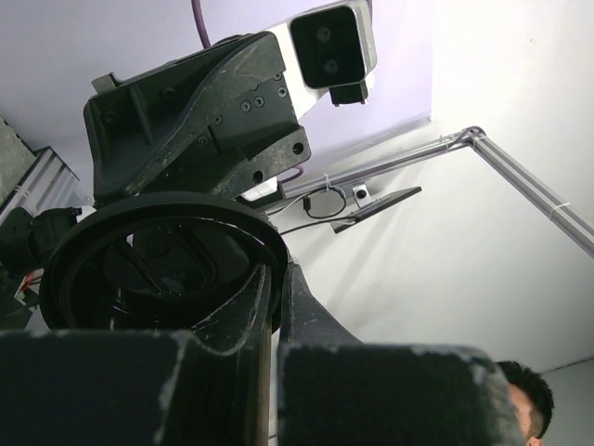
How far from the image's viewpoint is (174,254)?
139mm

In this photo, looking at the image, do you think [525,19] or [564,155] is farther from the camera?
[564,155]

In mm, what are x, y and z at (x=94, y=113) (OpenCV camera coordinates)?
(-94, -52, 167)

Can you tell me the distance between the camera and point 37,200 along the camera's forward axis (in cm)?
68.2

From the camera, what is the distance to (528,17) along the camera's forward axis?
36.20 inches

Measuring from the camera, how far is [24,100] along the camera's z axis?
2.279ft

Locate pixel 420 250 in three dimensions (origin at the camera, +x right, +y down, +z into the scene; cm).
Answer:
(48.5, 9.7, 140.7)

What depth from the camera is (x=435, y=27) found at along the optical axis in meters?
0.846

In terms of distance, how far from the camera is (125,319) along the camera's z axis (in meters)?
0.153

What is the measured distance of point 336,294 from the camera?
1476mm

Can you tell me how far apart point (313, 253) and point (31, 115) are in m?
0.881

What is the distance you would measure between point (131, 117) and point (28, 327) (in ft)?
1.851

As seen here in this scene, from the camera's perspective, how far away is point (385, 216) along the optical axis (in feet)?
4.088

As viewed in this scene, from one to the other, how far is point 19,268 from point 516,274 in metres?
1.846

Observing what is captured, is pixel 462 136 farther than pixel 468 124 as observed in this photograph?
No

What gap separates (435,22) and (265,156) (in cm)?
84.4

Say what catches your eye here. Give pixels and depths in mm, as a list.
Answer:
- black lid (157, 269): 144 mm

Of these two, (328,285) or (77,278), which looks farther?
(328,285)
